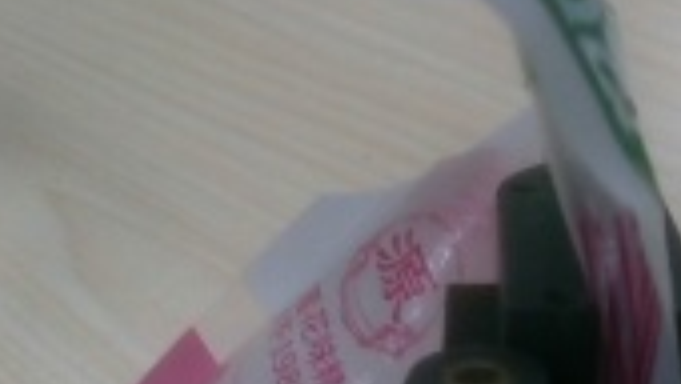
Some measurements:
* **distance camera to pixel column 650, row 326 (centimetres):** 7.2
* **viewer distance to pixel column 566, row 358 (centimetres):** 7.5
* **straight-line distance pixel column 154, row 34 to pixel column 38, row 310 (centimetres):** 12.5
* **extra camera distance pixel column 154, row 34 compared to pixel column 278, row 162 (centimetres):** 5.5
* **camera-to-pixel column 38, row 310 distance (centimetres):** 25.7
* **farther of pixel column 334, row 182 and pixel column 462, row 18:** pixel column 462, row 18
